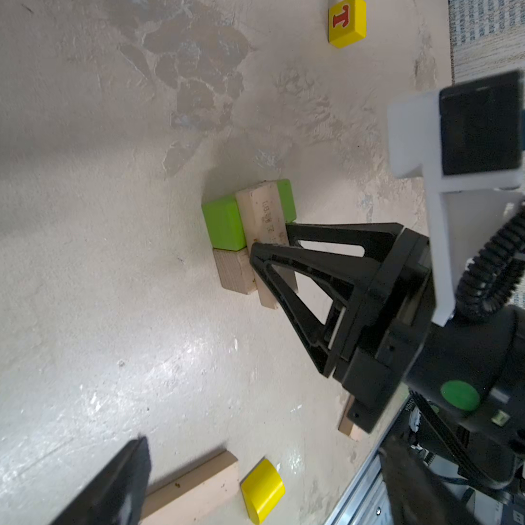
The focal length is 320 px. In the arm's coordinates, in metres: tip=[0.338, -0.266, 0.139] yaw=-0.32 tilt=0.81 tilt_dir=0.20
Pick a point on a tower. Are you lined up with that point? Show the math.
Tower: pixel (262, 207)
Where the gripper would land if it went straight down: (117, 319)
Offset right in the image ≈ 0.075 m
Offset up in the image ≈ 0.060 m
Image right, in the arm's axes = (cos(yaw), sin(yaw)) = (cos(-0.32), sin(-0.32)) = (0.949, -0.315)
Image up, in the arm's axes = (-sin(yaw), cos(yaw)) = (0.315, 0.949)
Move = offset right × image right + offset up × image up = 0.075 × (0.949, -0.315) + 0.060 × (0.315, 0.949) = (0.090, 0.033) m
Target = tip + move = (0.338, -0.266) + (0.090, 0.033) = (0.428, -0.233) m
Length of the move = √(0.090² + 0.033²) = 0.096 m
Lined up (within 0.02 m)? 0.096 ≥ 0.02, so no
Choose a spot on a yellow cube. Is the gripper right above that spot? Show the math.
Yellow cube: pixel (346, 21)
Where the gripper would land if it went straight down: (117, 319)
Offset right in the image ≈ 0.203 m
Offset up in the image ≈ 0.216 m
Image right, in the arm's axes = (cos(yaw), sin(yaw)) = (cos(-0.32), sin(-0.32)) = (0.949, -0.315)
Image up, in the arm's axes = (-sin(yaw), cos(yaw)) = (0.315, 0.949)
Move = offset right × image right + offset up × image up = 0.203 × (0.949, -0.315) + 0.216 × (0.315, 0.949) = (0.261, 0.141) m
Target = tip + move = (0.338, -0.266) + (0.261, 0.141) = (0.599, -0.125) m
Length of the move = √(0.261² + 0.141²) = 0.297 m
Lined up (within 0.02 m)? 0.297 ≥ 0.02, so no
